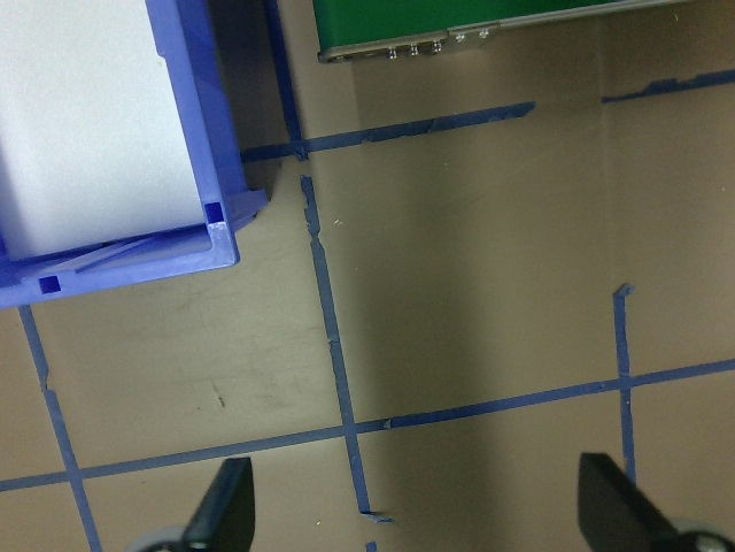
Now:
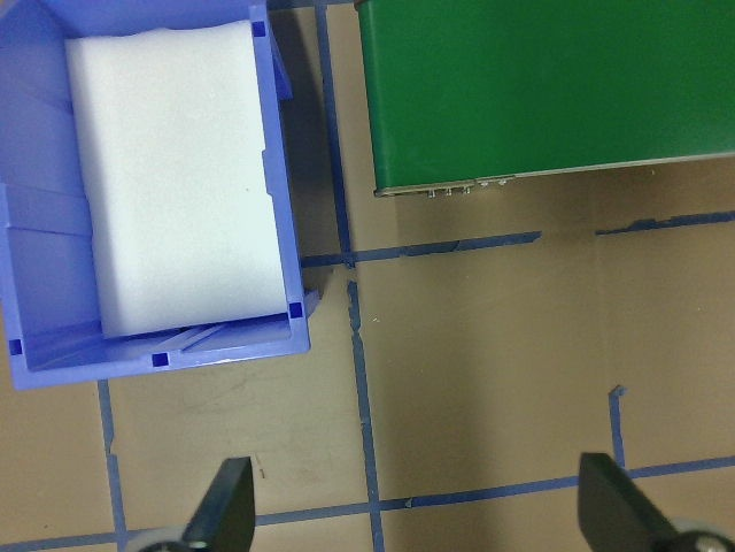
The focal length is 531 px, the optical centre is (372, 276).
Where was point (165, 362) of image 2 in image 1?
[57, 287]
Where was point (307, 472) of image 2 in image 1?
[271, 397]
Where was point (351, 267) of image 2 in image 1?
[304, 159]
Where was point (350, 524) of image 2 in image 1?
[324, 450]
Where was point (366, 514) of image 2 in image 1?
[341, 438]
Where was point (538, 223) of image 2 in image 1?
[530, 91]
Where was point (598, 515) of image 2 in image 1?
on the gripper
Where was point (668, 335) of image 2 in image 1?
[686, 221]
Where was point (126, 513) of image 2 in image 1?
[76, 451]
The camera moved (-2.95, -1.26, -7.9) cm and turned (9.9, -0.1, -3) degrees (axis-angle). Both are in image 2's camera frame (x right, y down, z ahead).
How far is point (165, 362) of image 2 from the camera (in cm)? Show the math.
Same point in image 1: (57, 287)
Lens distortion: small
With the camera's turn undone = (57, 287) rotated by (-9.9, 0.1, 3) degrees = (51, 363)
Parallax in x = 51 - 165 = -114 px
Pixels from centre = 51 - 372 = -321 px
Depth = (focal length · move right - pixels from centre · move ahead) / parallax = (531 · (-2.95) - (-321) · (-7.9)) / (-114) = (-1566.45 - 2535.9) / (-114) = -4102.35 / (-114) = 36.0 cm
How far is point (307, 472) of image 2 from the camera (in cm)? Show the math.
Same point in image 1: (271, 397)
Lens distortion: small
With the camera's turn undone = (271, 397) rotated by (-9.9, 0.1, 3) degrees = (257, 493)
Parallax in x = 257 - 307 = -50 px
Pixels from centre = 257 - 372 = -115 px
Depth = (focal length · move right - pixels from centre · move ahead) / parallax = (531 · (-2.95) - (-115) · (-7.9)) / (-50) = (-1566.45 - 908.5) / (-50) = -2474.95 / (-50) = 49.5 cm
